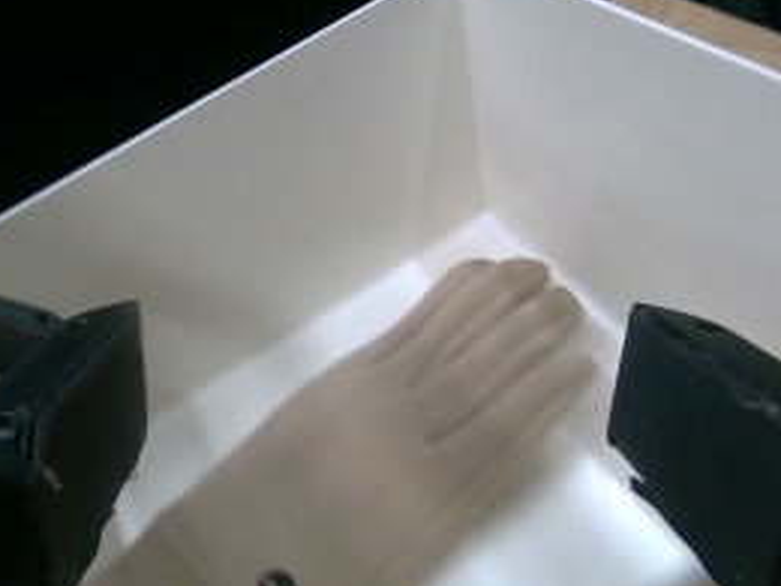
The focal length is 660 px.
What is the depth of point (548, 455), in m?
0.27
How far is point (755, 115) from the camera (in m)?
0.17
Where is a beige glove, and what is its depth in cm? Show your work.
Pixel: (298, 536)
Opposite edges: (271, 419), (412, 576)
Size in the image = sqrt((412 - 271)^2 + (576 - 419)^2) = 211 px
Real size ≈ 8.2 cm
Distance from the camera = focal length * real size / size in the image = 660 * 8.2 / 211 = 25.6 cm
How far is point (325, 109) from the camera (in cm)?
27.2
